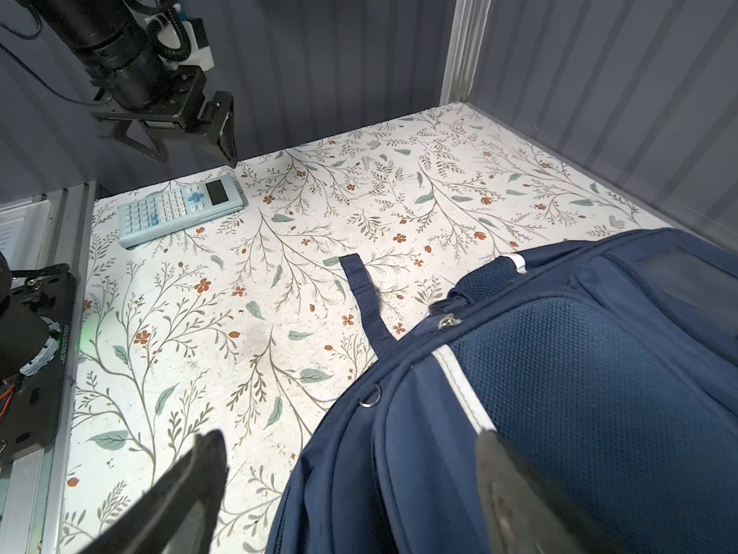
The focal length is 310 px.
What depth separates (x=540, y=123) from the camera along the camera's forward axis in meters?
0.587

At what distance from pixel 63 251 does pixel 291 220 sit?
30.1 centimetres

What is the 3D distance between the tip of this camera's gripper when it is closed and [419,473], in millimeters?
79

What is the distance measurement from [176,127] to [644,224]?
57.7cm

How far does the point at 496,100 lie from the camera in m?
0.652

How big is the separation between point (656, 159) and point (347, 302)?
0.485 m

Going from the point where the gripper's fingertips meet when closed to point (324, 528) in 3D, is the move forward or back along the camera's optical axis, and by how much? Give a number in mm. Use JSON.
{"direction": "forward", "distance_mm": 56}

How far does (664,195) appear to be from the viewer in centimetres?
46.8

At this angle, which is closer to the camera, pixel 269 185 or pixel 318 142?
pixel 269 185

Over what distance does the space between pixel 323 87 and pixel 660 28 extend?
1.601ft

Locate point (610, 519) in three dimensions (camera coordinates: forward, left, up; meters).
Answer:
(0.148, -0.108, -0.102)

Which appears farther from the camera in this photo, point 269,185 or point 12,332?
point 269,185

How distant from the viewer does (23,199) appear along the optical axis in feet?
1.499

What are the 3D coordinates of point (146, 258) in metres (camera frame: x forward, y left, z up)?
(0.384, 0.286, 0.023)

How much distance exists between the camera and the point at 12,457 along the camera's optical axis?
24.2cm

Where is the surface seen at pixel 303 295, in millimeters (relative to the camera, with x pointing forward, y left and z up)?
(353, 77, -19)

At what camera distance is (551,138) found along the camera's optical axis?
1.905ft

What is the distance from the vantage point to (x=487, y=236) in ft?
1.369

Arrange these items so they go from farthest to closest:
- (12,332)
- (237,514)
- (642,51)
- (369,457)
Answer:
(642,51) > (12,332) > (237,514) > (369,457)

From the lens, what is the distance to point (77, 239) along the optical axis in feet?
1.331

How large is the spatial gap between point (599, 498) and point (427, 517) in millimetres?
80

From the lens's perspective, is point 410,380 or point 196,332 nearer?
point 410,380

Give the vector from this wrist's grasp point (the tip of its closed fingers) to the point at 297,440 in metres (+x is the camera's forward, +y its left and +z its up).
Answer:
(0.165, 0.055, -0.080)

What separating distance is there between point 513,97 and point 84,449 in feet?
2.584

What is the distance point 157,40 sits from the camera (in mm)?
275

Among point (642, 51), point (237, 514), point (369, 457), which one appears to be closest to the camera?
point (369, 457)

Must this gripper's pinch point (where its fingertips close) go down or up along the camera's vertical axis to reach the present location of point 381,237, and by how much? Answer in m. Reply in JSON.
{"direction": "up", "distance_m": 0.098}
